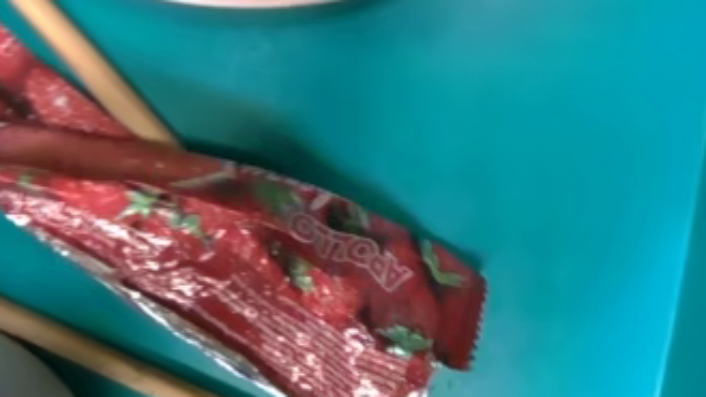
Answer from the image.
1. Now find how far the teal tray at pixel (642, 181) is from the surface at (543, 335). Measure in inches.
2 in or so.
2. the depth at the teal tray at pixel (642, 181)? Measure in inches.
7 in, roughly.
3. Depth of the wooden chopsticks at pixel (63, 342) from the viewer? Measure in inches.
I'd say 7 in.
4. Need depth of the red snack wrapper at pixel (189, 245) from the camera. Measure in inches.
6 in.
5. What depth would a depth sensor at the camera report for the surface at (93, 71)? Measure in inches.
It's about 6 in away.
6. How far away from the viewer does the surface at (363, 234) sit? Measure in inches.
Depth: 6 in.
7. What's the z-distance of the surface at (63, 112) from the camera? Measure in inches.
The camera is 6 in from the surface at (63, 112).
